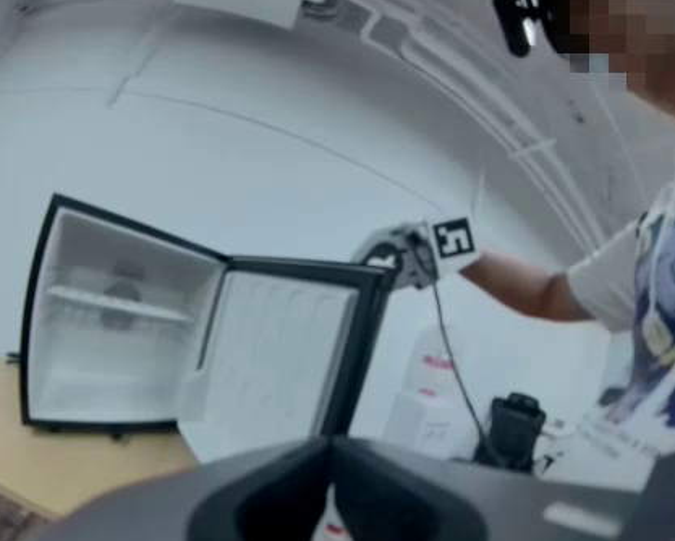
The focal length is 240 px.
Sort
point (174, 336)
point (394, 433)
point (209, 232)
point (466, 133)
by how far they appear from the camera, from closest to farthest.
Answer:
point (174, 336), point (209, 232), point (394, 433), point (466, 133)

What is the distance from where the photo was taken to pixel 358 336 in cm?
27.8

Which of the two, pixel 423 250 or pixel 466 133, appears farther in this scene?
pixel 466 133

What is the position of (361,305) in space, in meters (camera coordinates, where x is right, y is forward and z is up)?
(0.029, 0.288, -0.041)

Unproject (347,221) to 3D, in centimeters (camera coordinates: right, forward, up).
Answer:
(5.7, 143.6, 28.9)

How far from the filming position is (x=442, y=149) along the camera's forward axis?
1.777 metres

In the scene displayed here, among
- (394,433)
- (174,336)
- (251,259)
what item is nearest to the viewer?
(251,259)

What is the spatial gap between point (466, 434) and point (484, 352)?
2.350 ft

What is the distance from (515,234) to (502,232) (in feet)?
0.721

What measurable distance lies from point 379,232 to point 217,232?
3.488ft

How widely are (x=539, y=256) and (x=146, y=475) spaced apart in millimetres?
3156

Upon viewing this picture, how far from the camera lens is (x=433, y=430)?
3.872 ft

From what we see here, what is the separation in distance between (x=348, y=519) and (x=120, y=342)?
74.4 cm

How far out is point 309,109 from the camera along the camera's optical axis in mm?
1427

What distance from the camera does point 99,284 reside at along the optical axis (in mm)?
479

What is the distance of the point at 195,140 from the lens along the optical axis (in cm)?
118.4

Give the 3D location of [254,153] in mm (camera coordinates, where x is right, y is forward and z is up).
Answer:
(-446, 1290, 664)

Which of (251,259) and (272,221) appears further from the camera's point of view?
(272,221)

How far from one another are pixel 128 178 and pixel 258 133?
74.5 centimetres

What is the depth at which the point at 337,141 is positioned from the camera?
1468 mm

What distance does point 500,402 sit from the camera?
68.36 inches

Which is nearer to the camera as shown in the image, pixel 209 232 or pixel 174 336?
pixel 174 336

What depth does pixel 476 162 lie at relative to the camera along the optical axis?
1.912 metres
